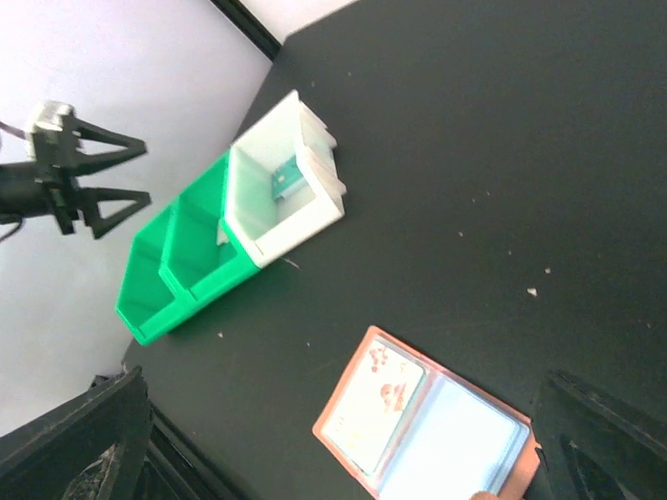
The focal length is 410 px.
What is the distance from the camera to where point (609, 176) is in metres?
0.281

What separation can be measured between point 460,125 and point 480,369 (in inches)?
9.33

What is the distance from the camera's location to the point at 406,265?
1.193 ft

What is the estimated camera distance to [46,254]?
0.636 metres

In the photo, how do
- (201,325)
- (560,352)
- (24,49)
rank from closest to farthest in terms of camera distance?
(560,352) < (201,325) < (24,49)

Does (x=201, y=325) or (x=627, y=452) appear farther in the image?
(x=201, y=325)

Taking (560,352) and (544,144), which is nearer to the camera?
(560,352)

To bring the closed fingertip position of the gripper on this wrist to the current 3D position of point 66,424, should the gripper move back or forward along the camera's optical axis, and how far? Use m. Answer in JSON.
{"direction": "back", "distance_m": 0.029}

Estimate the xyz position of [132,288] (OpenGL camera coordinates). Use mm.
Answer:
(-287, -54, -592)

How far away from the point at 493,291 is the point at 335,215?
183mm

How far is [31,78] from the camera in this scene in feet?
1.990

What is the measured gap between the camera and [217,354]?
495mm

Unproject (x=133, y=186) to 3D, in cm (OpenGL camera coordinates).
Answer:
(-34.5, 11.4, -71.7)

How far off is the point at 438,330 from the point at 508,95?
0.230 metres

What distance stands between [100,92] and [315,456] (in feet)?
2.162

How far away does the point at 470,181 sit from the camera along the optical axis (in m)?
0.358

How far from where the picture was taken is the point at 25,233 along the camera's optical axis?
24.23 inches

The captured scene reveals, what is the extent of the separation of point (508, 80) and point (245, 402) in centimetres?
41.1

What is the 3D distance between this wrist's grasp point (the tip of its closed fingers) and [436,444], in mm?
206

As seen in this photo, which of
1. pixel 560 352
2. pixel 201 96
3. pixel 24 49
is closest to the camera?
pixel 560 352

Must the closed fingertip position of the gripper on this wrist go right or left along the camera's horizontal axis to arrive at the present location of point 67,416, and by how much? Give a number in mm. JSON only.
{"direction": "left", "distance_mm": 48}

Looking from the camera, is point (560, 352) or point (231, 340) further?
point (231, 340)

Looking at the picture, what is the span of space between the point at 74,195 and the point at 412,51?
0.423 metres

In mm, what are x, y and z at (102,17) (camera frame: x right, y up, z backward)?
(-372, 385, -662)

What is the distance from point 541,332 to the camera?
26.5 centimetres

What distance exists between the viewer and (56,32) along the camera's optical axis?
622mm

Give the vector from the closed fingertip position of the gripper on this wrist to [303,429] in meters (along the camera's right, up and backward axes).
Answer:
(-0.025, -0.123, -0.261)
